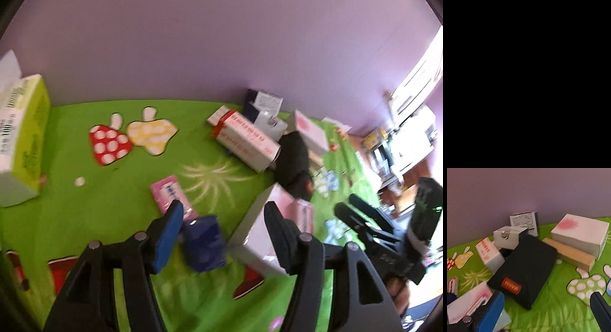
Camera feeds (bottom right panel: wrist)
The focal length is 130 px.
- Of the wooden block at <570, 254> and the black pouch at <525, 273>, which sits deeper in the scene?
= wooden block
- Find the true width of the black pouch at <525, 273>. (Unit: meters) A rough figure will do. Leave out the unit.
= 0.07
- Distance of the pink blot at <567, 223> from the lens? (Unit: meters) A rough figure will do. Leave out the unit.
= 0.23
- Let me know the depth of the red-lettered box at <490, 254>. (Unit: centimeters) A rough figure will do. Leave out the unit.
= 20
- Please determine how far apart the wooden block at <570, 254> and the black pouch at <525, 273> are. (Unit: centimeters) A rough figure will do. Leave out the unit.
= 8
